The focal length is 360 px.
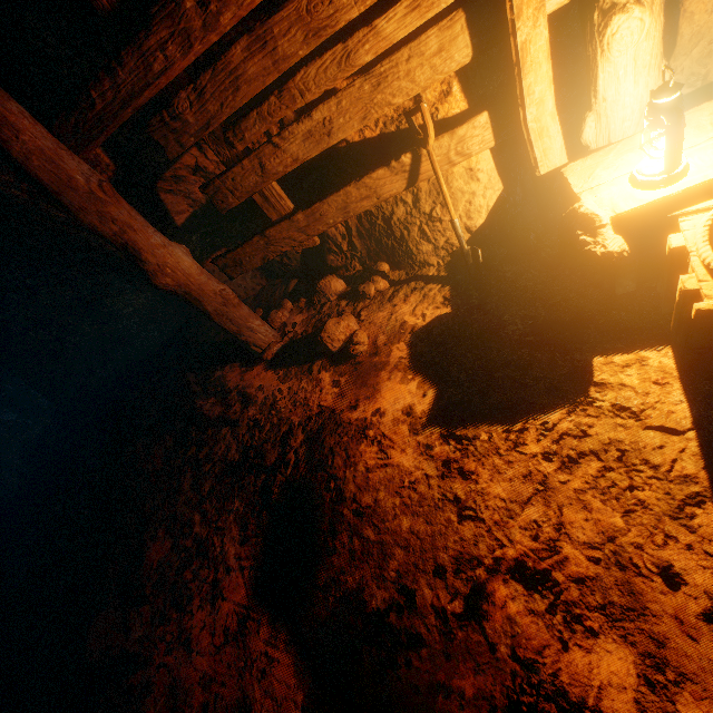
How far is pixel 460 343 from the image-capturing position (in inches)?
100

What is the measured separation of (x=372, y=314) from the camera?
338 cm

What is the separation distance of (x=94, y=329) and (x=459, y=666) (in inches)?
223

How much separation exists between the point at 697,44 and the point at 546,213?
61.1 inches

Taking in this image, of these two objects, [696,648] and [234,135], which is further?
[234,135]

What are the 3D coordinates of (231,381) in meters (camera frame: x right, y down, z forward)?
(-1.39, 0.28, 3.95)

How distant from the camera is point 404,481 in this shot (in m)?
2.16

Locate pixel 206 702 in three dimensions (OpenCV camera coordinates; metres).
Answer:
(-0.93, 2.15, 2.21)

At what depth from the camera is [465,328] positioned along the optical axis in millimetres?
2625

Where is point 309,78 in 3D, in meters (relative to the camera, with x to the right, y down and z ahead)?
(-0.29, -1.70, 2.18)

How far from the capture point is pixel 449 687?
1572mm

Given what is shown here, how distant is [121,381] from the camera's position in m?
5.39

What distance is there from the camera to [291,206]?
2.91m

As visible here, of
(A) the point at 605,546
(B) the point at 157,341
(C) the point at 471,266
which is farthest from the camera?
(B) the point at 157,341

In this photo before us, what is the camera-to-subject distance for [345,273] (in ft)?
12.9

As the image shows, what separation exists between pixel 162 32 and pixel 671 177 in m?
2.81

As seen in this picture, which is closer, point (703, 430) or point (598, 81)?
point (703, 430)

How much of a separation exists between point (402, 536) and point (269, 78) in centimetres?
283

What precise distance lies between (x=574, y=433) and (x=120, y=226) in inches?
135

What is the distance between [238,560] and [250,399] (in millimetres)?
1501

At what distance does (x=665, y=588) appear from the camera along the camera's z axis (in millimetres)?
1398

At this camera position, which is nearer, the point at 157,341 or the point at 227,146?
the point at 227,146

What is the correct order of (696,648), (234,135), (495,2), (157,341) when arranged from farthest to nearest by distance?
(157,341), (234,135), (495,2), (696,648)
